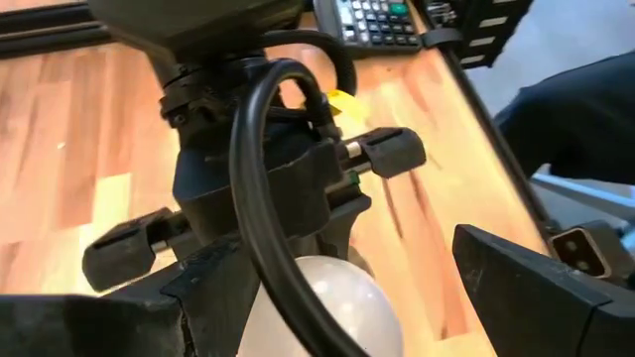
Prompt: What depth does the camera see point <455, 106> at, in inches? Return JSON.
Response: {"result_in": 15.4}

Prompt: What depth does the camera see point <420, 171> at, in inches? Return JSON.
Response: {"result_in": 13.9}

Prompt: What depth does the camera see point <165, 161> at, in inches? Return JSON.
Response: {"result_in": 14.3}

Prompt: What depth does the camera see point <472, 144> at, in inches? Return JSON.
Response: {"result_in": 14.4}

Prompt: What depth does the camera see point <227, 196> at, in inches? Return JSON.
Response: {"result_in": 4.7}

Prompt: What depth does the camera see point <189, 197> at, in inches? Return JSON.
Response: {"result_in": 4.7}

